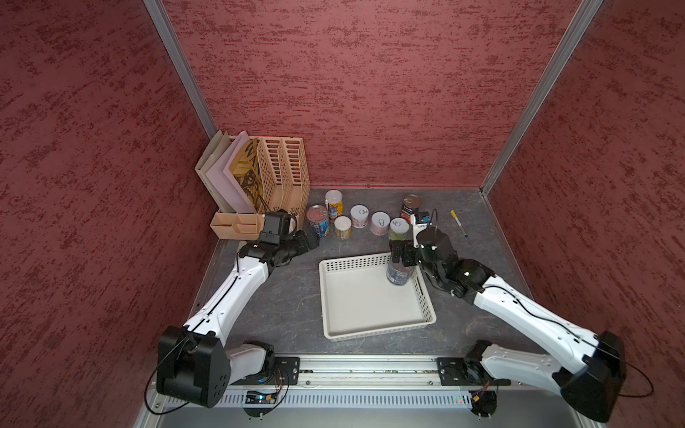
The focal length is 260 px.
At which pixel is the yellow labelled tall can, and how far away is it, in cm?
(333, 198), 101.3 cm
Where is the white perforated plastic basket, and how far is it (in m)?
(359, 299), 0.901 m
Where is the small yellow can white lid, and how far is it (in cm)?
(343, 224), 101.3 cm
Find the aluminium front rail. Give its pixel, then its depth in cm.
(313, 371), 76.8 cm
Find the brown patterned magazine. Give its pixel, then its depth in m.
(245, 168), 0.984 m
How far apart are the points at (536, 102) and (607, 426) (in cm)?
98.4
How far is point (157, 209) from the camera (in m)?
0.749
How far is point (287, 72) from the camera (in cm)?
85.5
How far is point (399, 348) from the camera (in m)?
0.798
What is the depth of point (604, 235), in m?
0.685
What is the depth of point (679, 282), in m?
0.535
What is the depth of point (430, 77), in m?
0.866
